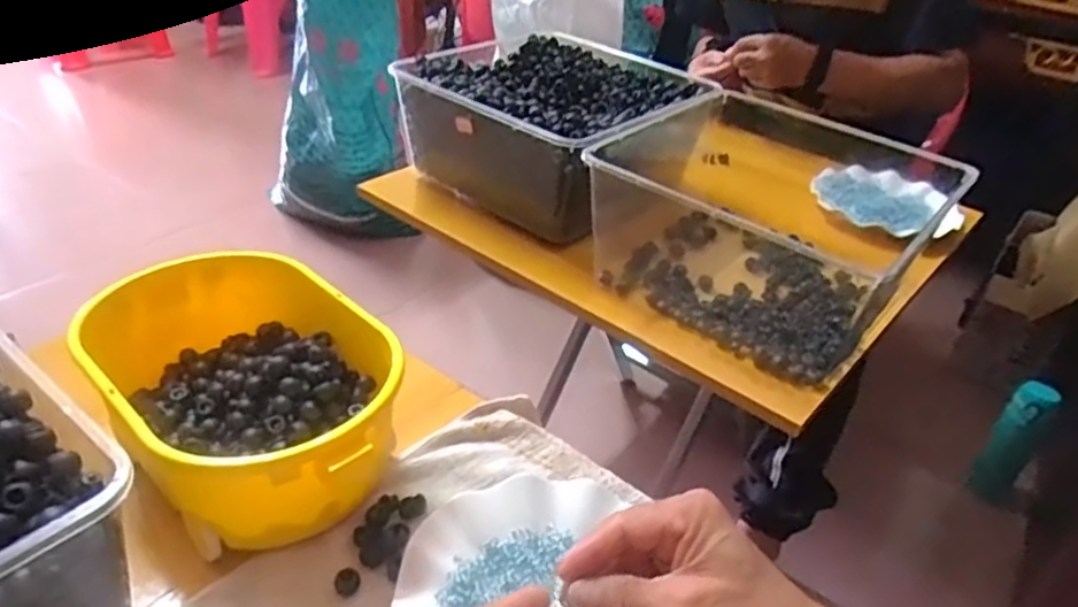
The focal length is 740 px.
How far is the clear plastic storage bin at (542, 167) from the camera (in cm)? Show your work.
Edges: (395, 88), (717, 88)
Real size ≈ 40.6 cm
Apparent size = 717 - 395 = 322 px
Distance from the camera = focal length · real size / apparent size = 740 · 40.6 / 322 = 93.3 cm
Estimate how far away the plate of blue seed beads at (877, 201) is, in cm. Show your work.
Edges: (811, 180), (963, 222)
Real size ≈ 20.4 cm
Apparent size = √((963 - 811)² + (222 - 180)²) = 158 px
Distance from the camera = focal length · real size / apparent size = 740 · 20.4 / 158 = 95.5 cm
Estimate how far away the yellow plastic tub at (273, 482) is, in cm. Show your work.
Edges: (158, 263), (342, 520)
Real size ≈ 22.0 cm
Apparent size = √((342 - 158)² + (520 - 263)²) = 316 px
Distance from the camera = focal length · real size / apparent size = 740 · 22.0 / 316 = 51.5 cm
